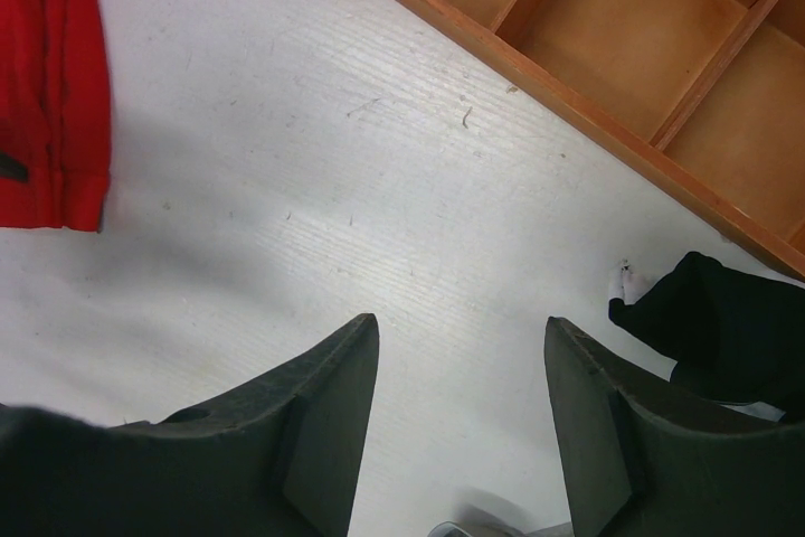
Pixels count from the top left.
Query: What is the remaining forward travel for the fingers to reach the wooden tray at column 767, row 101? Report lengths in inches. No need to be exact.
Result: 5 in.
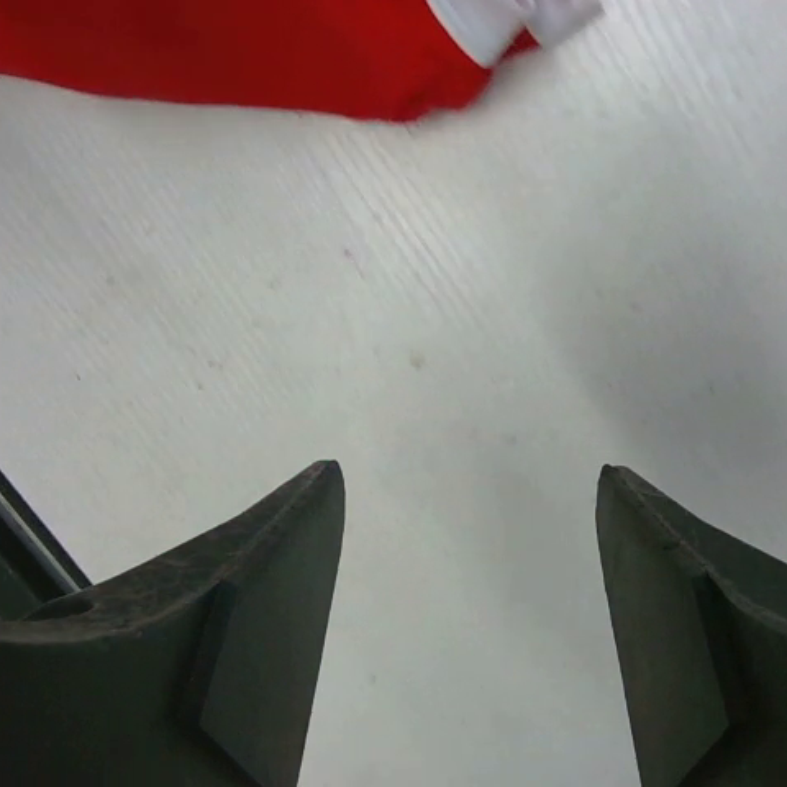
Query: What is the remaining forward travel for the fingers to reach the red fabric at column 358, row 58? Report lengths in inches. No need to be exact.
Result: 5 in.
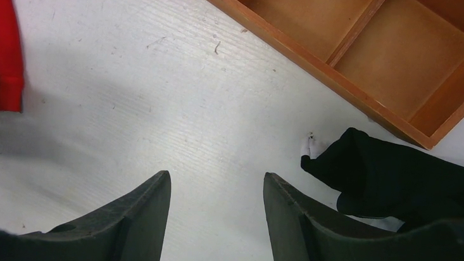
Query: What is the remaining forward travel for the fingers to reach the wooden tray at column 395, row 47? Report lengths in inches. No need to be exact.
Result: 5 in.
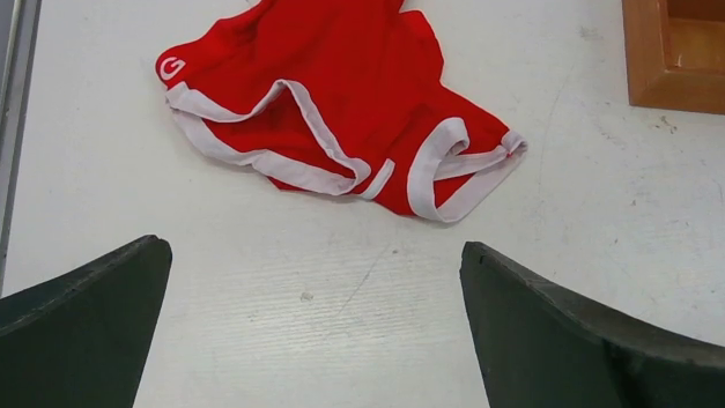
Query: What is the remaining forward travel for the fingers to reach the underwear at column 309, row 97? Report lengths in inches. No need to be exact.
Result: 8 in.
